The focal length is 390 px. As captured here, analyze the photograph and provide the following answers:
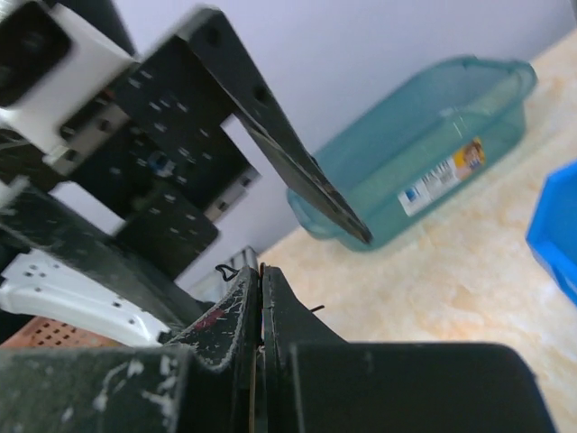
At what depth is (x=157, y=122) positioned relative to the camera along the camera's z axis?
18.1 centimetres

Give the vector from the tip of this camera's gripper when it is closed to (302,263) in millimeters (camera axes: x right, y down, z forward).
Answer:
(31, 57, 501)

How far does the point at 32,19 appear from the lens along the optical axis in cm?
13.8

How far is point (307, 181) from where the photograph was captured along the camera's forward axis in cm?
17.6

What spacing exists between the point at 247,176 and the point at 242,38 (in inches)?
18.37

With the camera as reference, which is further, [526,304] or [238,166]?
[526,304]

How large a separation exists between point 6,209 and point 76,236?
28mm

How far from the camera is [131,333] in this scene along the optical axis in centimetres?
42.5

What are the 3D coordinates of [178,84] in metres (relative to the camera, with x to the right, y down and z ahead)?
(-0.051, -0.061, 0.179)

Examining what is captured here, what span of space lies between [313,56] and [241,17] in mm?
130

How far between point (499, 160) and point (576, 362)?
291 mm

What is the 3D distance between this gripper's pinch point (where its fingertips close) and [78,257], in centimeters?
8.6

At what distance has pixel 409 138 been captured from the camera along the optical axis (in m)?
0.70

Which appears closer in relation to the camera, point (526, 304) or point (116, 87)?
point (116, 87)

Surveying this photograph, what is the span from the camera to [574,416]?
30.5 cm

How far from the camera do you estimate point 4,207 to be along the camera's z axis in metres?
0.15

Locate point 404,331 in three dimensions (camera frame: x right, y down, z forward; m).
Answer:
(0.131, 0.131, 0.446)

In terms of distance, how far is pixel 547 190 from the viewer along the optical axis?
337 millimetres

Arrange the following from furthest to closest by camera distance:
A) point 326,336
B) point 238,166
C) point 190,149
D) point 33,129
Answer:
point 238,166, point 190,149, point 33,129, point 326,336

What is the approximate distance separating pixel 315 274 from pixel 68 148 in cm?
47.3

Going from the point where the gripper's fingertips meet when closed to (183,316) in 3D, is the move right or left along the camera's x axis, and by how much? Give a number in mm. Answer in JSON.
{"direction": "left", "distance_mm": 39}

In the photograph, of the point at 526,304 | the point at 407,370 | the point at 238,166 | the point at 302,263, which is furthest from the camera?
the point at 302,263

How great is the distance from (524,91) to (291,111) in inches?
13.68

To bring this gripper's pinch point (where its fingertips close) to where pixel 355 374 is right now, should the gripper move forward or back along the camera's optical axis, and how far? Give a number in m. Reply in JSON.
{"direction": "back", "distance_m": 0.117}

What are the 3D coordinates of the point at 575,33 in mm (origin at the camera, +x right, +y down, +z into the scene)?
(463, -295, 641)

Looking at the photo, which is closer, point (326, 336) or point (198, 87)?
point (326, 336)

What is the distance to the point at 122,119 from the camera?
0.590ft
